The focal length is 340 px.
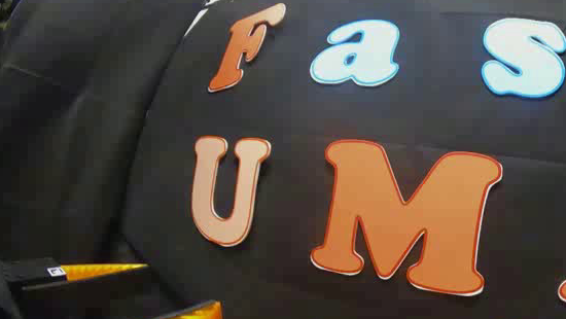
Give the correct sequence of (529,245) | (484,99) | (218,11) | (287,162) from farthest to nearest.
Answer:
1. (218,11)
2. (287,162)
3. (484,99)
4. (529,245)

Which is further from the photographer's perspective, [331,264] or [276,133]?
[276,133]

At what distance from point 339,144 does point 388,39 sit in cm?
32.0

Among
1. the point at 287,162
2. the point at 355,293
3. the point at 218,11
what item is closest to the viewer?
the point at 355,293

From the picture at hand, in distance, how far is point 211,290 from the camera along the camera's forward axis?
819 mm

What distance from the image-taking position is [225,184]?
84.2cm

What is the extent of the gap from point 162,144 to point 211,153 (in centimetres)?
27.9

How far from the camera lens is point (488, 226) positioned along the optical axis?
481 mm

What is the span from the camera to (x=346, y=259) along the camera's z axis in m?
0.620

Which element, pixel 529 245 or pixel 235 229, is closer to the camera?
pixel 529 245

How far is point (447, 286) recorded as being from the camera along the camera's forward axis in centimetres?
49.8

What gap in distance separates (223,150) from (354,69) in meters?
0.405

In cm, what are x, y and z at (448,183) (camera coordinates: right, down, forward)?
(29.7, 4.9, 53.8)

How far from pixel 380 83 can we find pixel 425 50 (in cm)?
13.6

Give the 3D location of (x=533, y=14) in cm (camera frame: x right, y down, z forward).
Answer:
(52.7, -41.2, 52.9)

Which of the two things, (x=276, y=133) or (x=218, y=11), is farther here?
(x=218, y=11)

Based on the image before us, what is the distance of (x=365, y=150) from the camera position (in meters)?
0.649

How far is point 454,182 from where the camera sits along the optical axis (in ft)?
1.748

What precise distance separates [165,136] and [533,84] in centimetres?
105.8

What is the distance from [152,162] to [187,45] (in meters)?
0.524

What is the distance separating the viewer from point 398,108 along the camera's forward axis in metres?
0.642

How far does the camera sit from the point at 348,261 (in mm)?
617

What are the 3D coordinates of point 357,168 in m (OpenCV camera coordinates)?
(0.150, 0.020, 0.649)
